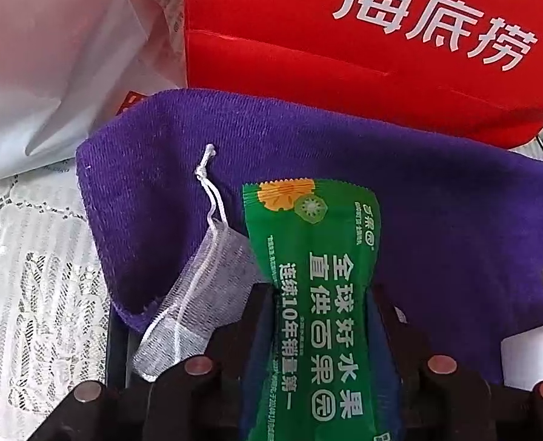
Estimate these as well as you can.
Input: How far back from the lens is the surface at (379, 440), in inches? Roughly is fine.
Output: 4 in
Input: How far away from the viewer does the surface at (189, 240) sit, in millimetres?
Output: 157 mm
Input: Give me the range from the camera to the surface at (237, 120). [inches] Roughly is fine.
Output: 6 in
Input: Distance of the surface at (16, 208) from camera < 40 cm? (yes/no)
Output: yes
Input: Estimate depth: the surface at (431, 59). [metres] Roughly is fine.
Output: 0.15 m
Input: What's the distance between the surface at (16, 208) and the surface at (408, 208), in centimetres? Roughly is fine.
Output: 21 cm
